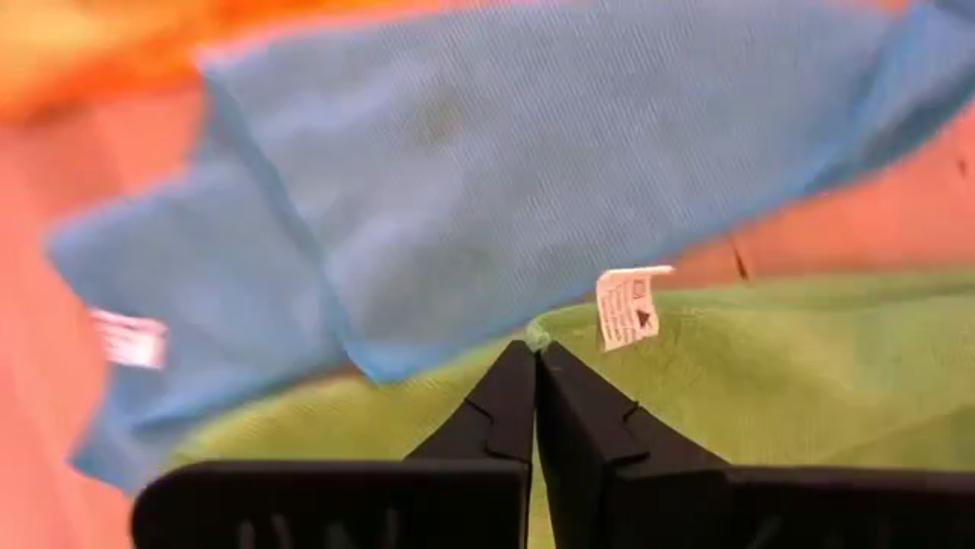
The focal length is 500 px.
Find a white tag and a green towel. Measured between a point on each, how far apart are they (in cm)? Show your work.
White tag: at (625, 298), depth ≈ 19.3 cm
Green towel: at (808, 371), depth ≈ 18.9 cm
Gap in the image plane ≈ 7.5 cm
Depth gap = 19.3 − 18.9 = 0.4 cm
Straight-line distance = √(gap in the image plane² + depth gap²) = √(7.5² + 0.4²) = 7.5 cm
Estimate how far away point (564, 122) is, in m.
0.187
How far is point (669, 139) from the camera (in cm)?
18.5
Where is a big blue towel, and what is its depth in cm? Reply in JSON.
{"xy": [459, 159], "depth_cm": 19.3}
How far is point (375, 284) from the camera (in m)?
0.207
